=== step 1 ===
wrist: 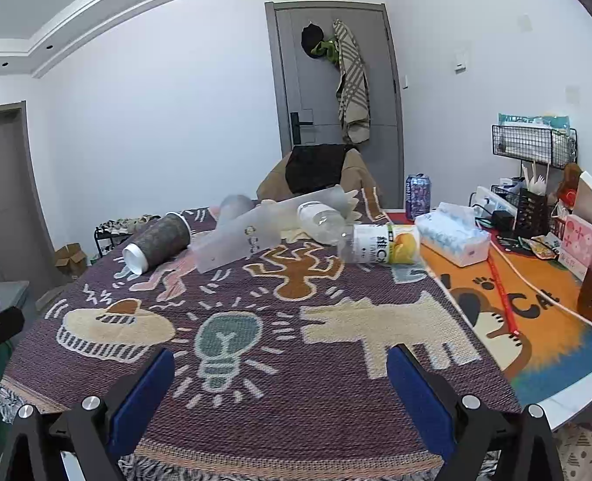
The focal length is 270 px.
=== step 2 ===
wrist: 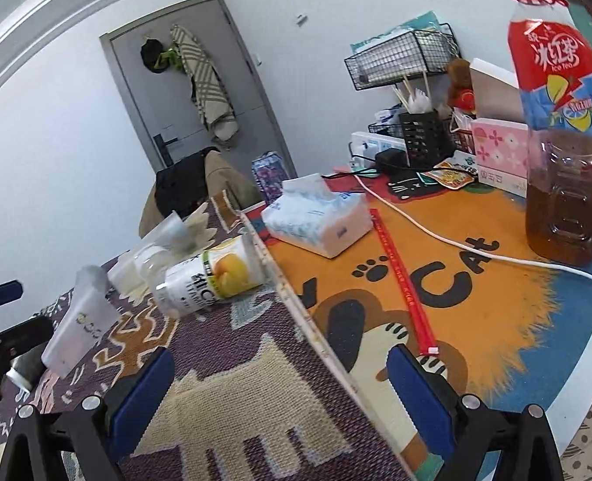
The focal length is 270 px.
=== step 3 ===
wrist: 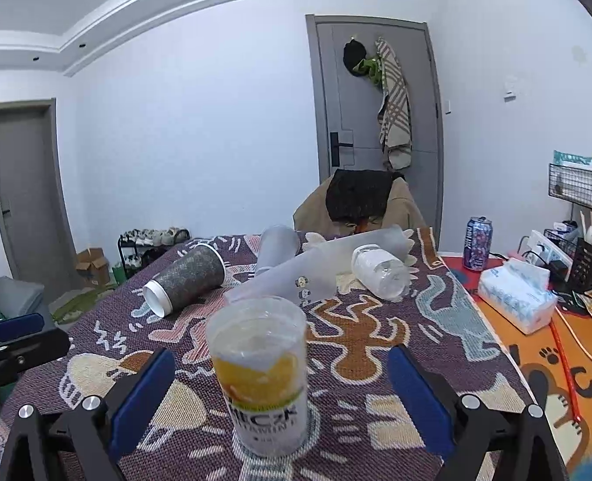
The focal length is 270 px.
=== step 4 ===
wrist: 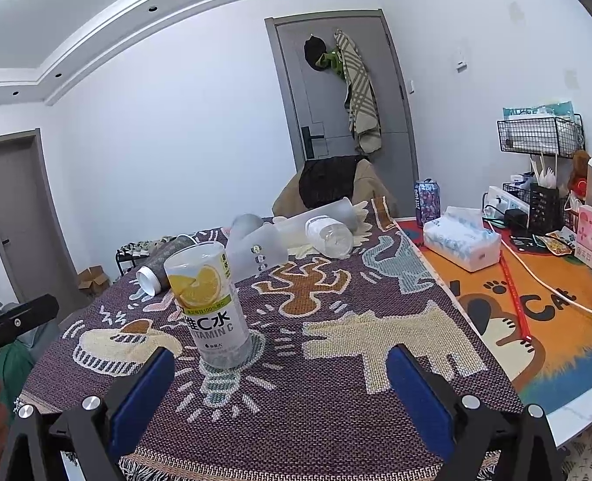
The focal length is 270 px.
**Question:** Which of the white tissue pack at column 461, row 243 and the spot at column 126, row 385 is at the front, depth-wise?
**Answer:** the spot at column 126, row 385

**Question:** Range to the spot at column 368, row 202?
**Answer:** 71.0 cm

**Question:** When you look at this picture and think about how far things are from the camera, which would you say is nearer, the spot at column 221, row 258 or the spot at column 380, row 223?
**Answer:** the spot at column 221, row 258

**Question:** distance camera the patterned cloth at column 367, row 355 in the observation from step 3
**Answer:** 29.9 cm

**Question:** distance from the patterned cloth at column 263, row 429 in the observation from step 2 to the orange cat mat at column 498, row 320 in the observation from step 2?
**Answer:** 20.9 cm

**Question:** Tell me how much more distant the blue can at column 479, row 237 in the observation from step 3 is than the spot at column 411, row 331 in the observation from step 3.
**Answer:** 15.7 cm

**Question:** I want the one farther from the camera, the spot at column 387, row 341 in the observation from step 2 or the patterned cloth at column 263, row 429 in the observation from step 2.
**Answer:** the spot at column 387, row 341 in the observation from step 2

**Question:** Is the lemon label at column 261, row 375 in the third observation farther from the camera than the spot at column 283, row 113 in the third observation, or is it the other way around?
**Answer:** the spot at column 283, row 113 in the third observation

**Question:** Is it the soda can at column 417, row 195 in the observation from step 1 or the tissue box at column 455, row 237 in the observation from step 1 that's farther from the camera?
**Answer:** the soda can

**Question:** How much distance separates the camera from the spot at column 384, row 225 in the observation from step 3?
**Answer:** 99.1 cm

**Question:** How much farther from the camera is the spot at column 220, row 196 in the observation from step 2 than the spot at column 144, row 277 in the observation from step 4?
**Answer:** 12.4 cm

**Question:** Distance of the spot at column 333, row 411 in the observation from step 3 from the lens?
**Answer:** 22.1 cm

